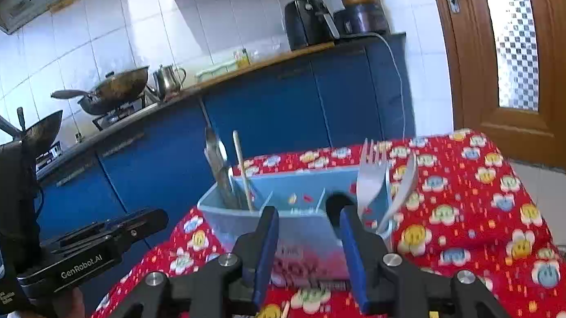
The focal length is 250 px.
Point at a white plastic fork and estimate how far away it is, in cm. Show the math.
Position in the image: (373, 163)
Edge pixels: (357, 178), (384, 182)
Size in the image = √((384 − 357)² + (182 − 178)²) = 27 px
Physical size ≈ 2.5 cm
Depth = focal length × physical size ÷ size in the image = 250 × 2.5 ÷ 27 = 23.1 cm
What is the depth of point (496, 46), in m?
0.955
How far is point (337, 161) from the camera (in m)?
0.484
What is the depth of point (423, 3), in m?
1.152
